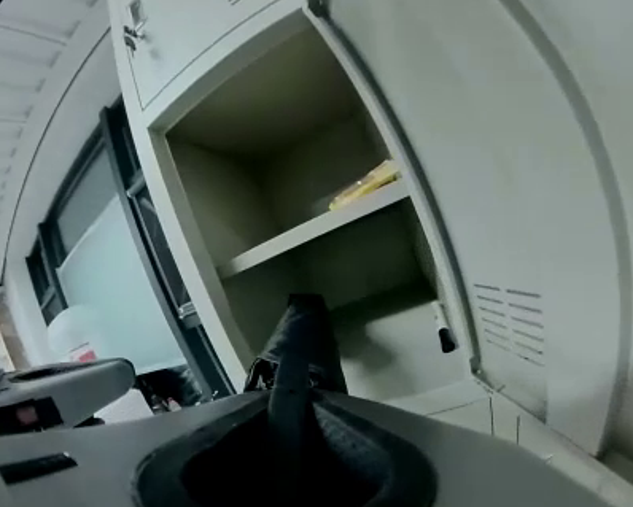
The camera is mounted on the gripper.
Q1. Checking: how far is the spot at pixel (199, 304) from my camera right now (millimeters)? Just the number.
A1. 270

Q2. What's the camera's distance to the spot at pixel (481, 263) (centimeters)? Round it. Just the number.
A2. 17

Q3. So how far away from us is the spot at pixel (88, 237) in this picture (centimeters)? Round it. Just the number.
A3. 143

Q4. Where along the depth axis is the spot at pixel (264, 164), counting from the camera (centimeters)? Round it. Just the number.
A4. 65

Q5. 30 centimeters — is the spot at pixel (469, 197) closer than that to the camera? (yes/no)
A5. Yes

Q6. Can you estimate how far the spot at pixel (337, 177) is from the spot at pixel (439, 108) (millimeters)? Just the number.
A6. 480

